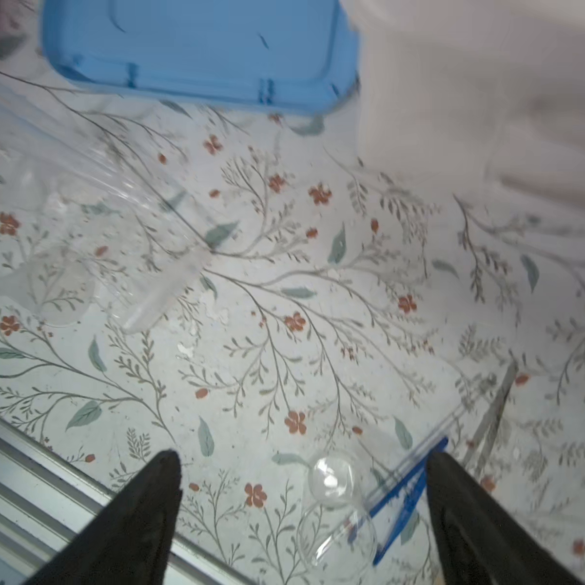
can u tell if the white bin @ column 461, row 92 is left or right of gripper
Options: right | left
right

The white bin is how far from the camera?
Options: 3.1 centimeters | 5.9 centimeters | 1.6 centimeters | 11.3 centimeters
11.3 centimeters

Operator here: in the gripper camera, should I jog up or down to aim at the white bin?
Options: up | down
up

